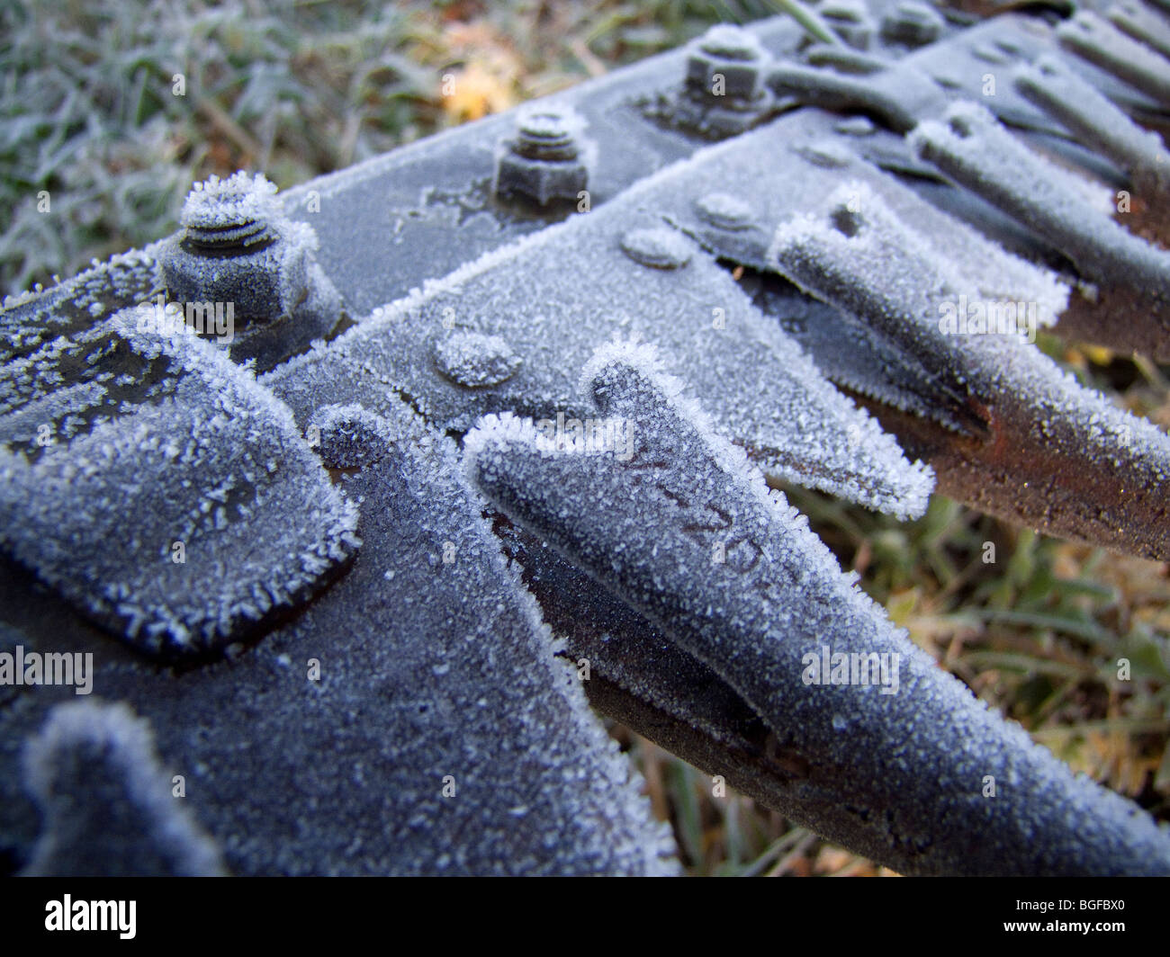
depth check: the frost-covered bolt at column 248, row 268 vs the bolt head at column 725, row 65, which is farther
bolt head
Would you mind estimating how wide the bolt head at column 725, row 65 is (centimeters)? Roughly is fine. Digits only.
2
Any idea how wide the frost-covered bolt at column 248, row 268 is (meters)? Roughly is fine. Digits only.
0.02
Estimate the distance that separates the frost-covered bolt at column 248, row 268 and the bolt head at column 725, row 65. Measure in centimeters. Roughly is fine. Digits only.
13
